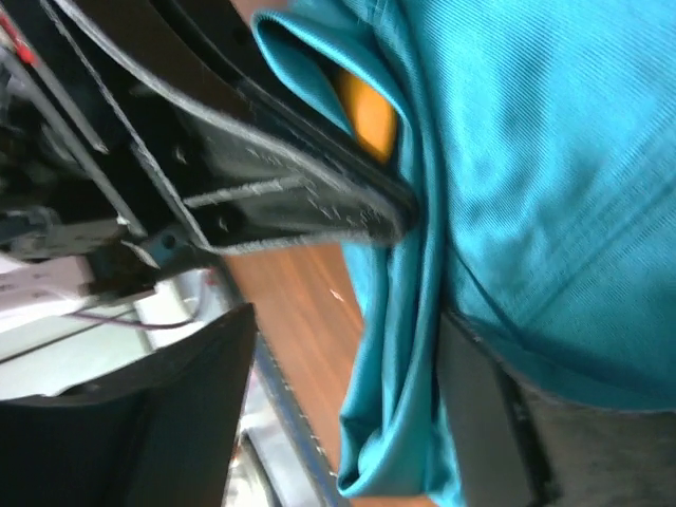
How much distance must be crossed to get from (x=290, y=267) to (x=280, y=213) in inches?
5.29

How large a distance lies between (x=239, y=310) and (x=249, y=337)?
0.42 inches

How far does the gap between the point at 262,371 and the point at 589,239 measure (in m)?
0.44

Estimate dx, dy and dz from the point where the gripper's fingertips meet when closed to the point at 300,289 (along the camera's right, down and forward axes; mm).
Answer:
(-29, 2, 130)

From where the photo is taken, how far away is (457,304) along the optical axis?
0.425 ft

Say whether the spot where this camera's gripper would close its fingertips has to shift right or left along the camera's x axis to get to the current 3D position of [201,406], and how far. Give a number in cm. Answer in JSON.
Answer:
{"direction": "left", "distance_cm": 3.1}

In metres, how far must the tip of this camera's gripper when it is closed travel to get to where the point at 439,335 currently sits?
0.04

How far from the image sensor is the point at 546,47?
8.2 cm

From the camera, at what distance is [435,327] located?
5.44 inches

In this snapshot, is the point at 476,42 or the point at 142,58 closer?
the point at 476,42

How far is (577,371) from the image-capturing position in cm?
10.5

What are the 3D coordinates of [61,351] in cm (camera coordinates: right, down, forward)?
(-230.6, 73.8, 332.6)

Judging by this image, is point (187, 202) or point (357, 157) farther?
point (187, 202)

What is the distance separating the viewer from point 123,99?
127 mm

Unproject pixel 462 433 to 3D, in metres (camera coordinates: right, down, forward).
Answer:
(0.031, 0.047, 0.111)

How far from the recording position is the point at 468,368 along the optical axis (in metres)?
0.10

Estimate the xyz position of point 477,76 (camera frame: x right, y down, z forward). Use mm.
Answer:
(30, -42, 95)

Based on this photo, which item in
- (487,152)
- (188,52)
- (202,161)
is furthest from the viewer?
(202,161)

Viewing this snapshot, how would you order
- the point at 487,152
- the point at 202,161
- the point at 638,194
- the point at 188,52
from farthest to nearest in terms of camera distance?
the point at 202,161
the point at 188,52
the point at 487,152
the point at 638,194

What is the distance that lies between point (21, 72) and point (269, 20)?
0.08 metres

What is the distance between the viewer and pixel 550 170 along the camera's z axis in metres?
0.09

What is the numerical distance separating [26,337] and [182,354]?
165.93 inches

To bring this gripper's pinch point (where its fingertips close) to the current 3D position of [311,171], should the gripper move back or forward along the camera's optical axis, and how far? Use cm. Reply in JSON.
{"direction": "back", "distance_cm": 2.4}

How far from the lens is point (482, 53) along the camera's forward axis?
9.2 centimetres

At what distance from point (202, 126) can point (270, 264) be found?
0.19m

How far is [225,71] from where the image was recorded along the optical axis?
5.03 inches

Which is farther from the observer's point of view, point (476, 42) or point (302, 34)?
point (302, 34)
